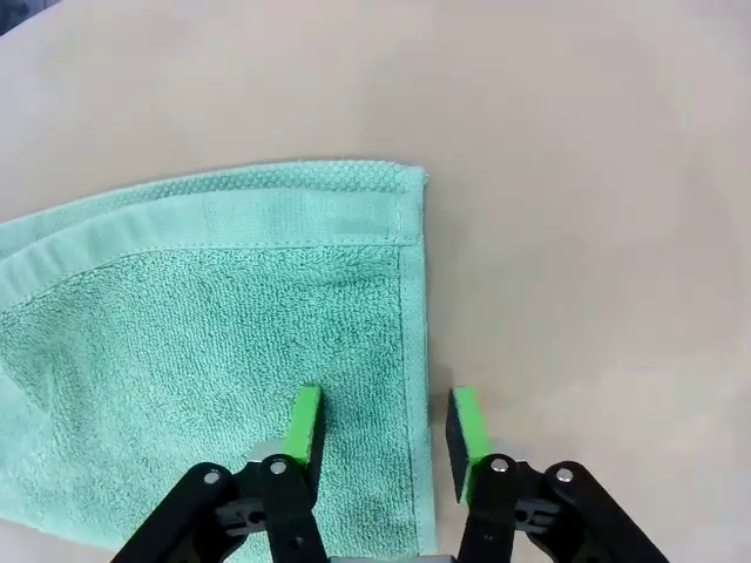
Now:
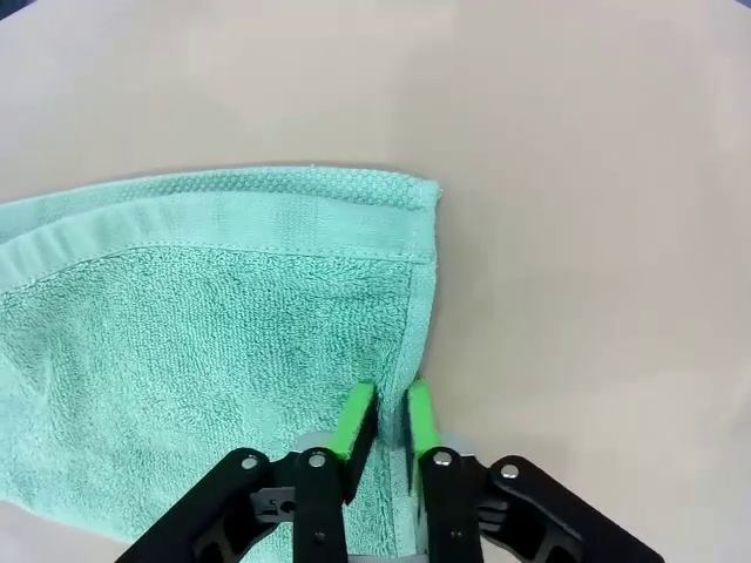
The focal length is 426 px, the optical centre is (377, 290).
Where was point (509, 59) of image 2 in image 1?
[574, 42]
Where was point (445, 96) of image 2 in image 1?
[522, 76]
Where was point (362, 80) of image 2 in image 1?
[445, 59]
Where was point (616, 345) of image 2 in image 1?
[680, 303]
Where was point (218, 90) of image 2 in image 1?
[298, 69]
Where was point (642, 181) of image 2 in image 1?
[691, 151]
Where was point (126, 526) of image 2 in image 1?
hidden
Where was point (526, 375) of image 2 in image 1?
[607, 337]
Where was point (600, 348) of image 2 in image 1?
[667, 307]
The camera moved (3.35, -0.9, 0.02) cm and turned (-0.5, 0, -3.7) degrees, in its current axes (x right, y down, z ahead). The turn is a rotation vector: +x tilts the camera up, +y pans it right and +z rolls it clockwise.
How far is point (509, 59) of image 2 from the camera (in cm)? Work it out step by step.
Match in image 1: (574, 42)
Lens distortion: too large to triangulate
Estimated depth: about 12.5 cm
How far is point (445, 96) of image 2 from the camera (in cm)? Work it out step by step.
Match in image 1: (522, 76)
Lens distortion: too large to triangulate
Estimated depth: about 12.9 cm
